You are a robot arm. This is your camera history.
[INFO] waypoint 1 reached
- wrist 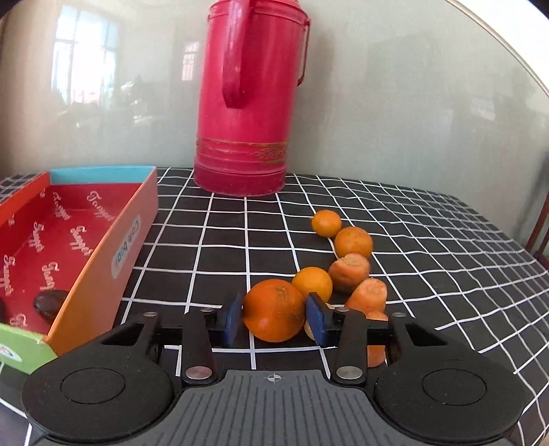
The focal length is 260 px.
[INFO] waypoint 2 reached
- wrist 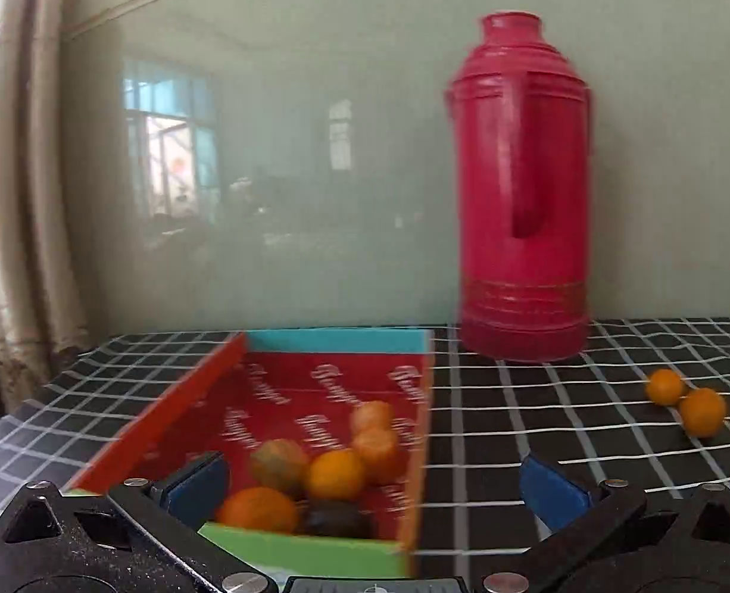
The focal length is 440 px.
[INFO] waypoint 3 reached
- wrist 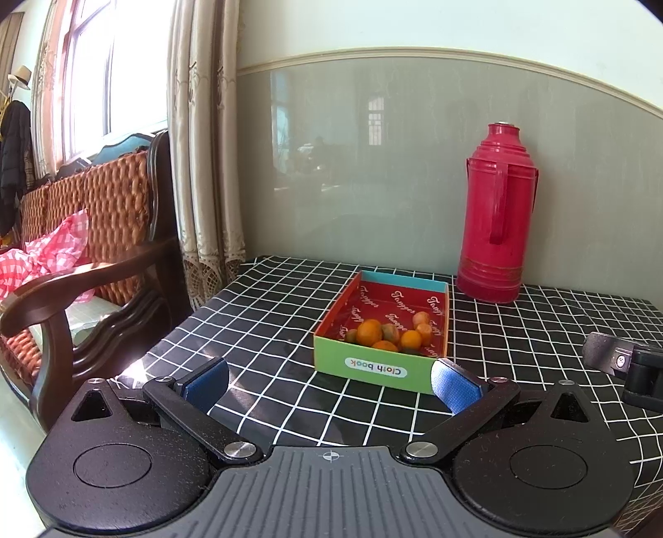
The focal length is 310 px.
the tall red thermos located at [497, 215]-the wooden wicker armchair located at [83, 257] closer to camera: tall red thermos
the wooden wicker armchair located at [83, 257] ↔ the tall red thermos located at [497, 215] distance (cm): 123.7
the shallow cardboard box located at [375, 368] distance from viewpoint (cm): 36.1
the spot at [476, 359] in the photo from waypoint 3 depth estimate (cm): 41.4
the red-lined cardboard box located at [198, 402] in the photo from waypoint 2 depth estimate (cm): 30.2
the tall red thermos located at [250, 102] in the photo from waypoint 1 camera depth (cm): 29.0
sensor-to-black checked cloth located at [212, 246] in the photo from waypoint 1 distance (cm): 24.3
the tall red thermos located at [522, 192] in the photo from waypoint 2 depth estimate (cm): 36.5
